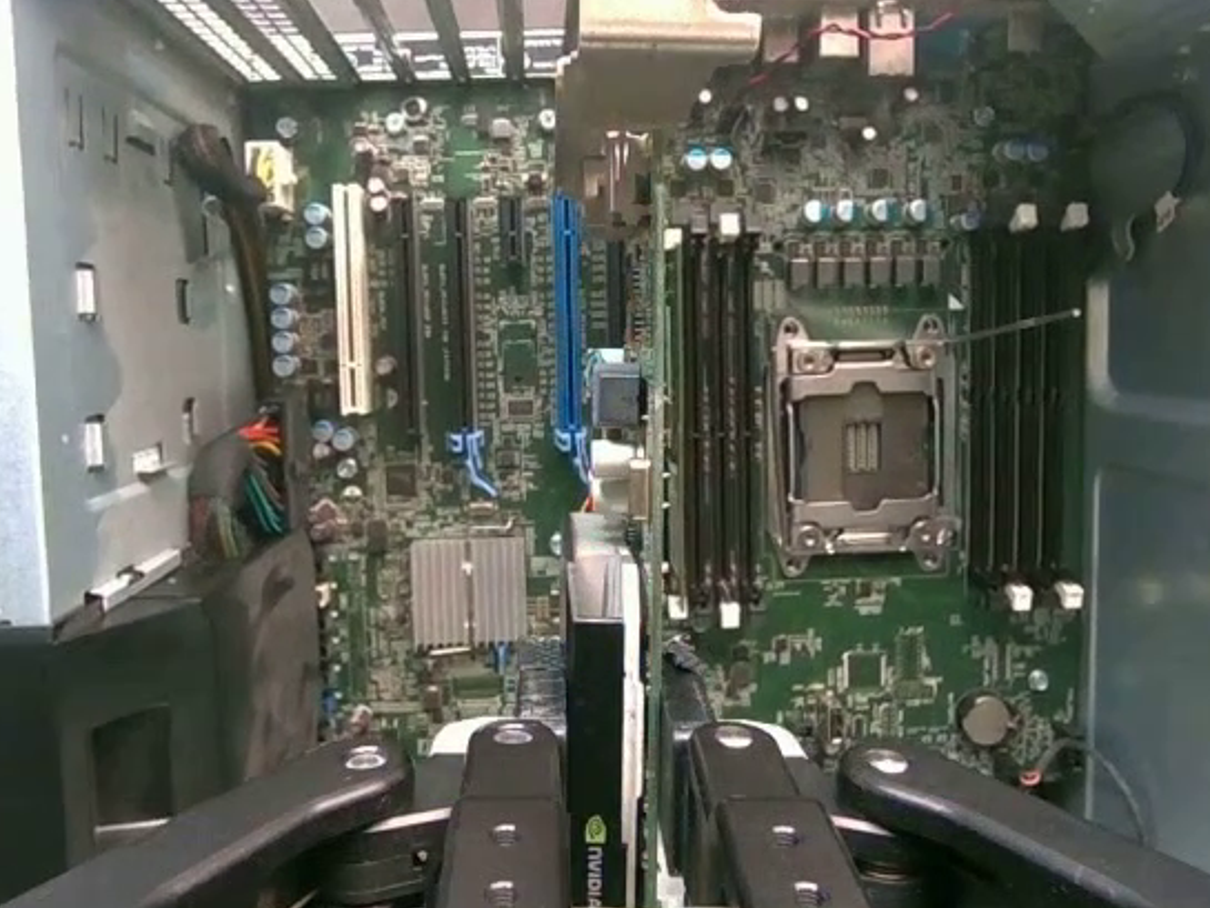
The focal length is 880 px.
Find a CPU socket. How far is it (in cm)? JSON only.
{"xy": [862, 447], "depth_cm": 34.7}
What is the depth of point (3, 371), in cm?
19.4
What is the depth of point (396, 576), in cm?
34.6
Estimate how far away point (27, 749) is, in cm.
19.7
